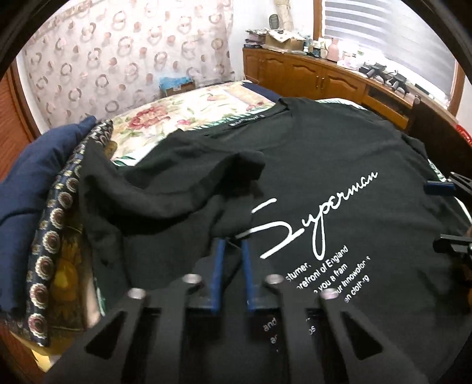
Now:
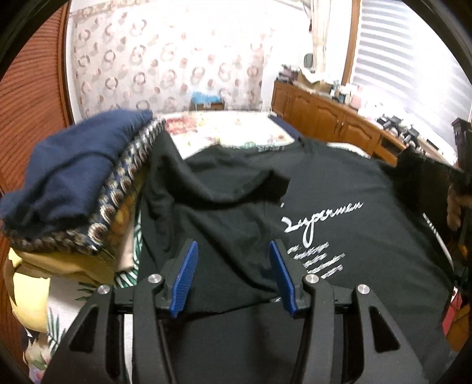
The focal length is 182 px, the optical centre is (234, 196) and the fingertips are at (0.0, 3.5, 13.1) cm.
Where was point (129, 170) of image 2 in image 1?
[52, 218]
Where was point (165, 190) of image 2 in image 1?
[105, 221]
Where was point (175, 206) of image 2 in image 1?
[127, 240]
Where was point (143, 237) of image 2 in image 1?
[101, 290]
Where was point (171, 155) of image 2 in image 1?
[98, 173]
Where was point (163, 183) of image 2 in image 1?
[102, 213]
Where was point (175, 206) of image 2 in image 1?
[128, 239]
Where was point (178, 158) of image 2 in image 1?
[111, 172]
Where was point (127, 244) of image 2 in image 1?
[89, 302]
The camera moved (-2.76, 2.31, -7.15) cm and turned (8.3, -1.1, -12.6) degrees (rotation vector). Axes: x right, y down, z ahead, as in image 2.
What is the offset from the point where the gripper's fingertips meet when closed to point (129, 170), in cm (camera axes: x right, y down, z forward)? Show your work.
Same point in image 1: (52, 218)
Lens distortion: too large to triangulate
Depth ≈ 14.9 cm
Right of the camera ≈ -9.9 cm
Down from the camera ≈ -2.4 cm
Offset = (right, down, depth) - fingertips = (-9.9, -2.4, 14.9) - (0.0, 3.5, 13.1) = (-9.9, -5.9, 1.8) cm
Between the fingers? no
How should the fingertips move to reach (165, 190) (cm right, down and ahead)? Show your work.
Same point in image 1: (105, 221)
Lens distortion: too large to triangulate
Depth ≈ 19.0 cm
Right of the camera ≈ -7.6 cm
Down from the camera ≈ -0.7 cm
Offset = (right, down, depth) - fingertips = (-7.6, -0.7, 19.0) - (0.0, 3.5, 13.1) = (-7.6, -4.2, 5.9) cm
Between the fingers? no
